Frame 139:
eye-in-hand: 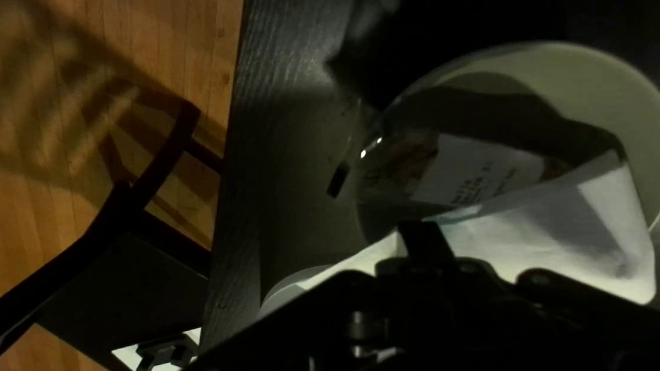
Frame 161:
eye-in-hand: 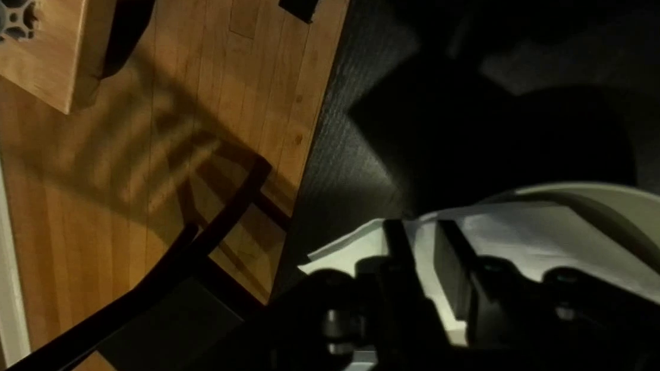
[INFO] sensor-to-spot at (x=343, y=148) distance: 27.6 cm
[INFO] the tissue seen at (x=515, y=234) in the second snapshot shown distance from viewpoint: 18.3 cm
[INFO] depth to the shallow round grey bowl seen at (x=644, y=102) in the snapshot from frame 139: 19.0 cm
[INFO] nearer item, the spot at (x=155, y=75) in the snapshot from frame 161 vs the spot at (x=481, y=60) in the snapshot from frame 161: the spot at (x=481, y=60) in the snapshot from frame 161
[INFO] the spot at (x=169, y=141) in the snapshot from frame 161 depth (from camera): 127.7 cm
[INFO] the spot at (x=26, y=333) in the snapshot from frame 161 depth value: 203.5 cm
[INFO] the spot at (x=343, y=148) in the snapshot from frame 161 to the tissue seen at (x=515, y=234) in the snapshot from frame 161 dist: 12.5 cm
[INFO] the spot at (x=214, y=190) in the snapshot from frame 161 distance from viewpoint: 130.6 cm
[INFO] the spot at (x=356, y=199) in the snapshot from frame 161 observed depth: 29.0 cm
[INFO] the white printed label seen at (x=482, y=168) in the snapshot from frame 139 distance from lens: 20.9 cm
